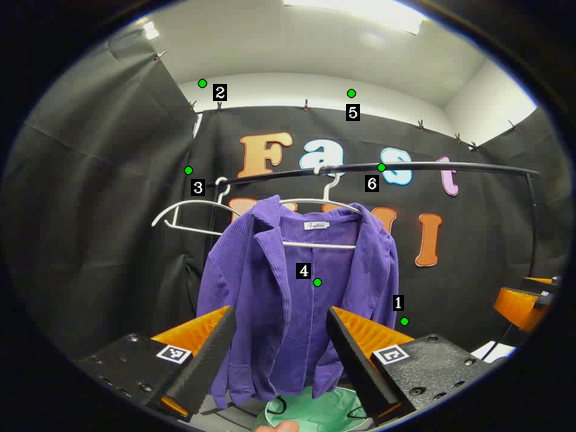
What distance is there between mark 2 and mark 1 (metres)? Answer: ~2.743 m
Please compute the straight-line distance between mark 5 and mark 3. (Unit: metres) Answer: ~1.543 m
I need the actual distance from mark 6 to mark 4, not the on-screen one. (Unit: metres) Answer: ~0.289 m
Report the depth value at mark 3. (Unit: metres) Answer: ~0.910 m
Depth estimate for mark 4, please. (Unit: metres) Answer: ~0.363 m
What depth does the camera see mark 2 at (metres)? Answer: ~1.415 m
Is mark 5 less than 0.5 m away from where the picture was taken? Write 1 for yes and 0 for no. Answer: 0
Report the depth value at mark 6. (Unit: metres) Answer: ~0.330 m
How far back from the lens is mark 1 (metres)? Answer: ~0.679 m
